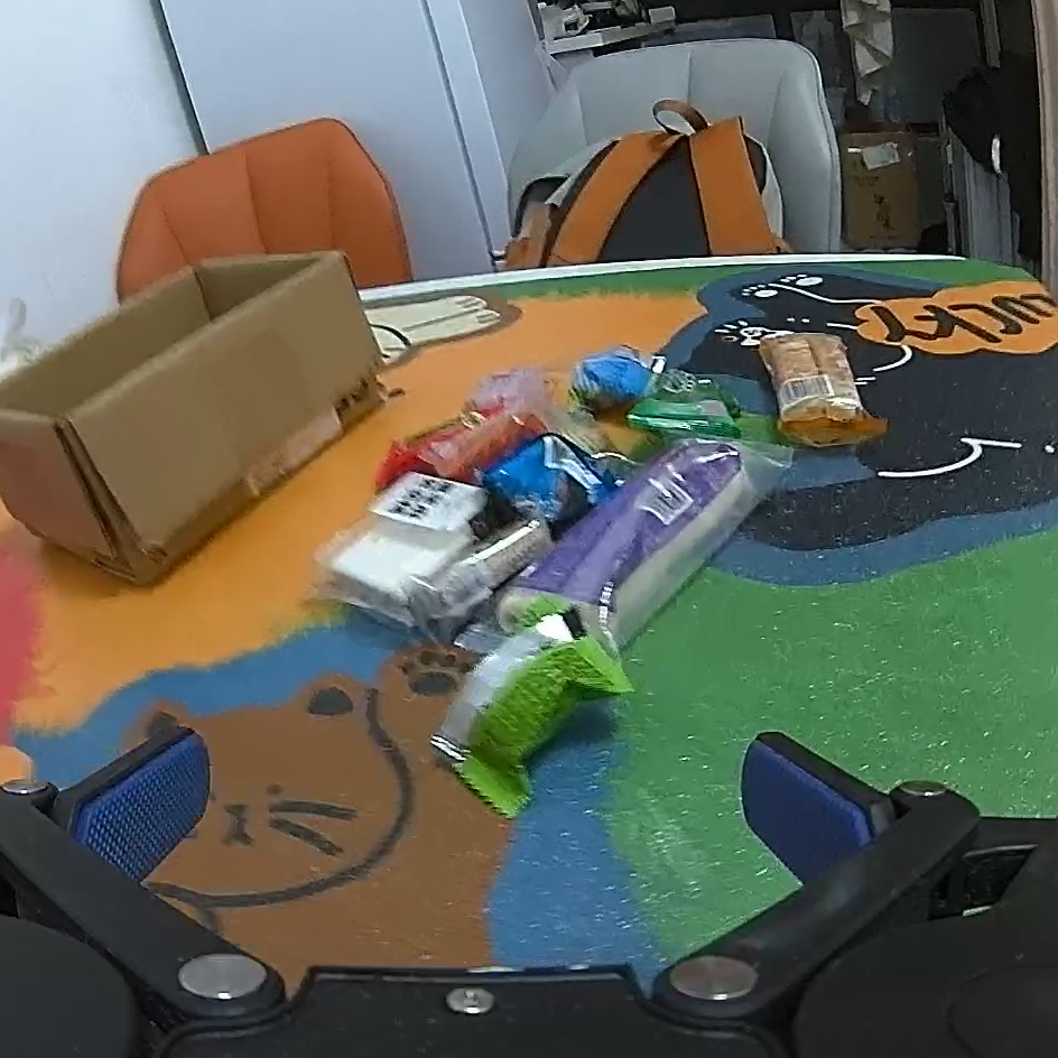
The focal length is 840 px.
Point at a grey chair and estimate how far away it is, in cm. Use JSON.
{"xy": [745, 82], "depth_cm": 89.2}
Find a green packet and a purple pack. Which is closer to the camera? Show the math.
Green packet: at (526, 705), depth: about 24.8 cm
Purple pack: at (643, 526), depth: about 30.3 cm
Depths: 24.8 < 30.3
Answer: green packet
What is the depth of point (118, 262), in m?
1.238
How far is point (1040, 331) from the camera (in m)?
0.416
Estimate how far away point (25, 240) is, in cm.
106.8
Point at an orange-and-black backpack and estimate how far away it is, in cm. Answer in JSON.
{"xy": [655, 189], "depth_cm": 89.9}
